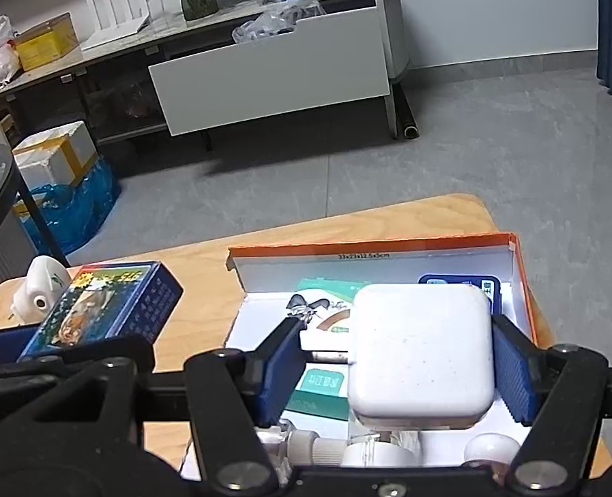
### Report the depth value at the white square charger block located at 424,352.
0.4ft.

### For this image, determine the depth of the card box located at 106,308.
0.6ft.

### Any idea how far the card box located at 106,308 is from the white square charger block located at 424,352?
0.4ft.

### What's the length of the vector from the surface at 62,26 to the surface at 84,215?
2.4ft.

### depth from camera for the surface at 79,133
4.7ft.

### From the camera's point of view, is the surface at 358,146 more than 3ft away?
Yes.

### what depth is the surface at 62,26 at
5.0ft.

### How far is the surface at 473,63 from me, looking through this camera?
5.4ft.

